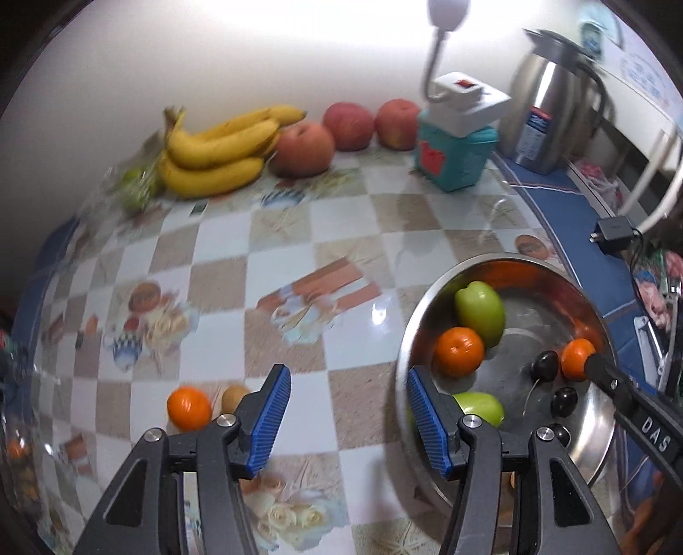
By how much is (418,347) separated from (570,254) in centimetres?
26.7

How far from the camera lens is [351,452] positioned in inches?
6.53

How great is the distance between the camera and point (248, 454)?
66mm

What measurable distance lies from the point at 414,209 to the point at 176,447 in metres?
0.287

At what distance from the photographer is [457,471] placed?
61 mm

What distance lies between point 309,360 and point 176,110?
1.284 feet

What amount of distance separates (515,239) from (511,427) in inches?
8.09

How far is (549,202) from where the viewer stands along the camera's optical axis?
290mm

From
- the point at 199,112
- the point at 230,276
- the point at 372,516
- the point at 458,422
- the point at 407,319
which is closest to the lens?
the point at 458,422

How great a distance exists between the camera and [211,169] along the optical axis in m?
0.274

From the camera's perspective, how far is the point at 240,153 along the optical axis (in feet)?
0.876

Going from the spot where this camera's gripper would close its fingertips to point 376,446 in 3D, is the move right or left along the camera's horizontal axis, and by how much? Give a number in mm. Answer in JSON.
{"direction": "right", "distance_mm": 22}

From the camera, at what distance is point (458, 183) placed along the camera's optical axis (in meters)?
0.276

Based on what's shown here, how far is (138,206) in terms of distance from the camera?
285 mm

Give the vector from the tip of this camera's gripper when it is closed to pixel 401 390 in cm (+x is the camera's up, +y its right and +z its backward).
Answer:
(-2.2, 3.5, -2.5)

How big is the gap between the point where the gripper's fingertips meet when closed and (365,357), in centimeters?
7.1

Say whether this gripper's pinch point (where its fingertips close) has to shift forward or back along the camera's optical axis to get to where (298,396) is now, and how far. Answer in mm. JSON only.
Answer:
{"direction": "forward", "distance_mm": 55}

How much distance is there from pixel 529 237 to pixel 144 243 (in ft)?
1.593

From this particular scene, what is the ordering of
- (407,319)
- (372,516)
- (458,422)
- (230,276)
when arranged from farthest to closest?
(230,276)
(407,319)
(372,516)
(458,422)

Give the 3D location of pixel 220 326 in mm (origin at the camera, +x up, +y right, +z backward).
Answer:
(-23, -111, -213)

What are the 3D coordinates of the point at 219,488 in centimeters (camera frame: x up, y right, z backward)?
(-4.7, -3.2, -4.7)

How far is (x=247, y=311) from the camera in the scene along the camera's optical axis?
219 mm

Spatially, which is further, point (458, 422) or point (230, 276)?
point (230, 276)

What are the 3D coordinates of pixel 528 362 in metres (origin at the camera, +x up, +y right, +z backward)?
(-0.055, 0.163, -0.189)

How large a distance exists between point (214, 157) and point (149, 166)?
0.540 ft

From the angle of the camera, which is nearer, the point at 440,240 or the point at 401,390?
the point at 401,390
